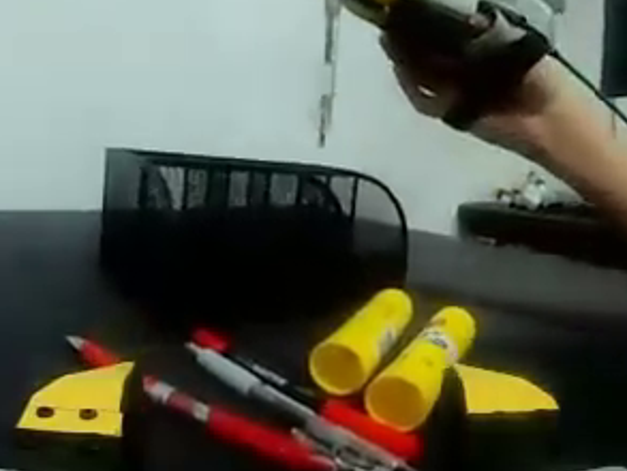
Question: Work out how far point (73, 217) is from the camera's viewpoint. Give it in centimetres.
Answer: 50.8 cm

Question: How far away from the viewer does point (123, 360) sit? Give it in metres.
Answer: 0.206 m

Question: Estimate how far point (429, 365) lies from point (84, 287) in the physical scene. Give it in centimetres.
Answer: 23.2 cm

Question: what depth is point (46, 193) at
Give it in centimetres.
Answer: 52.2 cm

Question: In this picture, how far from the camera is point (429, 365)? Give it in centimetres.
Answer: 19.7 cm

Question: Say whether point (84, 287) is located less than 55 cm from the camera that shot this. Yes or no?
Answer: Yes

